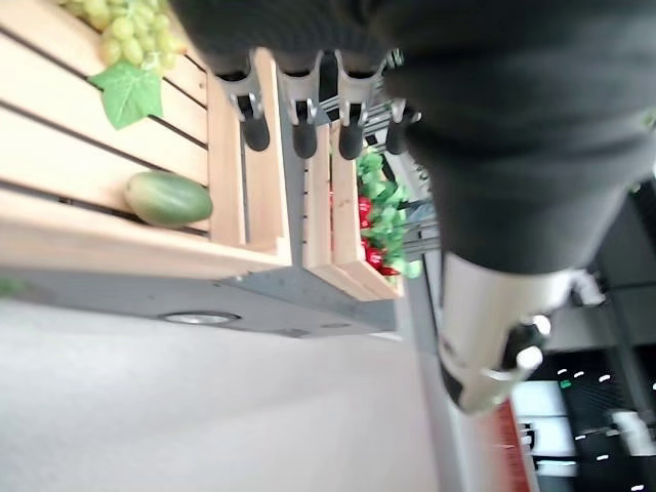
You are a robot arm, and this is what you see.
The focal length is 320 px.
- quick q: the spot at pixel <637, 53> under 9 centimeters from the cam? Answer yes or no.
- yes
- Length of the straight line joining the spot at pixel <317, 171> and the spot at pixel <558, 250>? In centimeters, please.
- 60.7 centimeters
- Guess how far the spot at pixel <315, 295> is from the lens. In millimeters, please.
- Depth: 640 millimeters.
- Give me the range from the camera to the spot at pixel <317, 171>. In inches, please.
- 25.5 inches from the camera.
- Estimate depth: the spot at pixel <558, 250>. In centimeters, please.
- Estimated at 7.6 centimeters.
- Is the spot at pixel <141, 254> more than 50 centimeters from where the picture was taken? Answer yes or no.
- no
